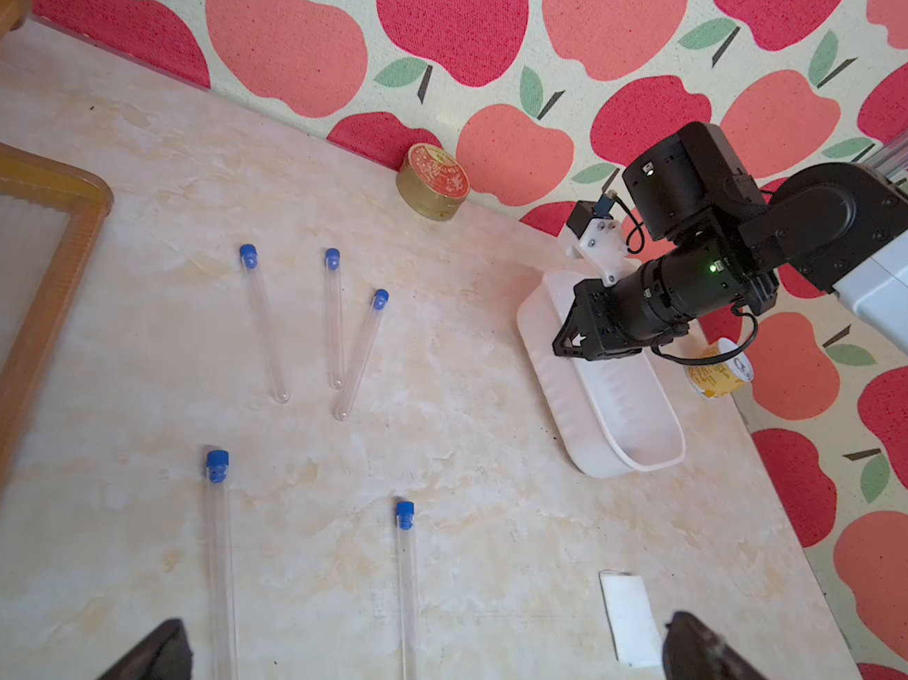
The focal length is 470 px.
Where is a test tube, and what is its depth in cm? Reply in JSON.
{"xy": [245, 250], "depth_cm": 45.6}
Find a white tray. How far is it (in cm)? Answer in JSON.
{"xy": [625, 394], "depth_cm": 58.4}
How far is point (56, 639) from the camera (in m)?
0.271
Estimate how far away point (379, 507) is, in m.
0.403
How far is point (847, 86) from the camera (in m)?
0.647
